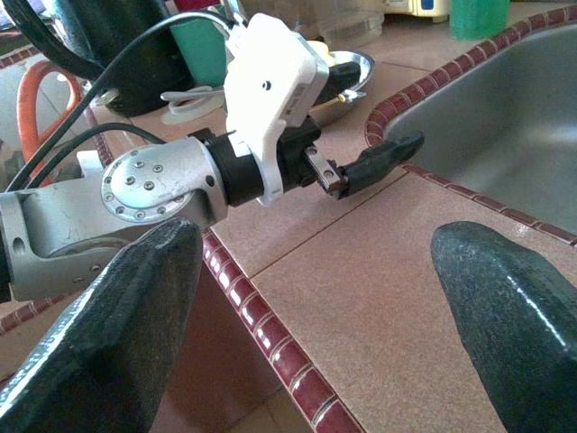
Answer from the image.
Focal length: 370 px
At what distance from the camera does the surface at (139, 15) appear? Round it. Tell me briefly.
In camera coordinates, the surface at (139, 15) has a depth of 48 centimetres.
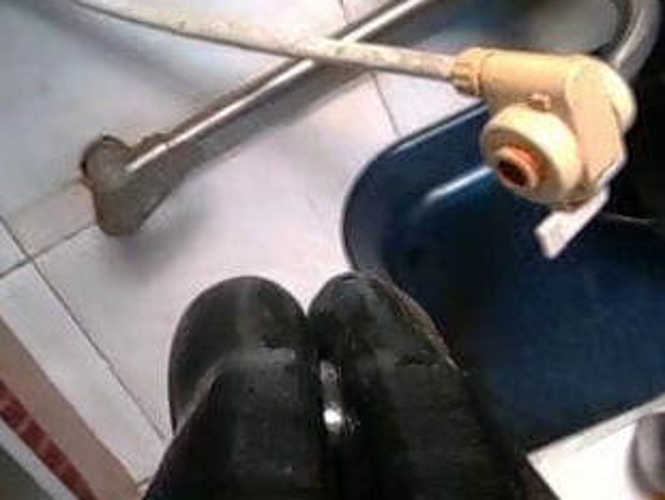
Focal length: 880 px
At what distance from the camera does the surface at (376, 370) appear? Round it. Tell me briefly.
In camera coordinates, the surface at (376, 370) has a depth of 8 centimetres.
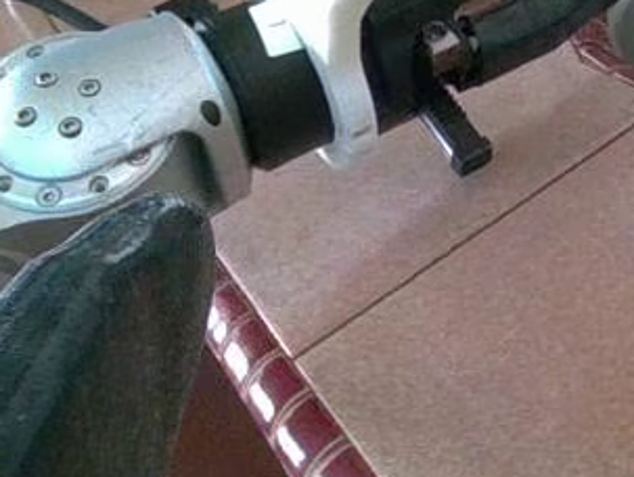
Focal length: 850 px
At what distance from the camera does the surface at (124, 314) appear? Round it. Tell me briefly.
In camera coordinates, the surface at (124, 314) has a depth of 8 centimetres.
